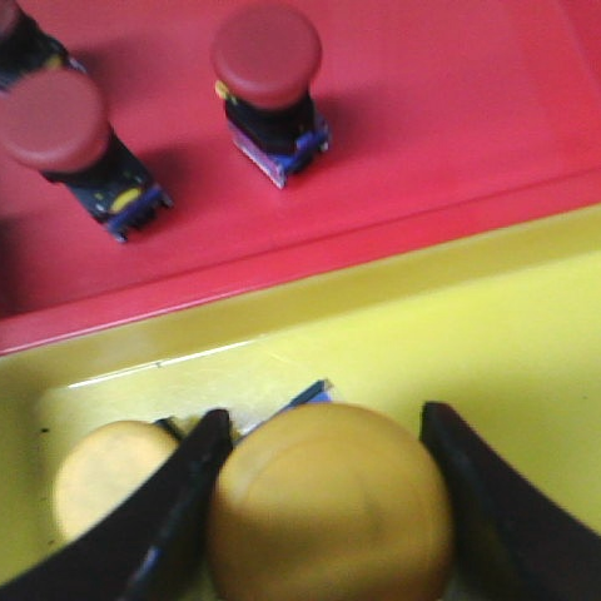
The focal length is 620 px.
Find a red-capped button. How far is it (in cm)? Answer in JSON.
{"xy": [268, 49], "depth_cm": 21.3}
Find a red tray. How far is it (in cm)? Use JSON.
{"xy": [482, 115], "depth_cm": 28.7}
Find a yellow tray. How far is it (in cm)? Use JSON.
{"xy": [571, 332], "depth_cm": 26.0}
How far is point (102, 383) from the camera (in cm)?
25.9
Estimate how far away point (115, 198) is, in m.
0.240
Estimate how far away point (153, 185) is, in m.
0.255
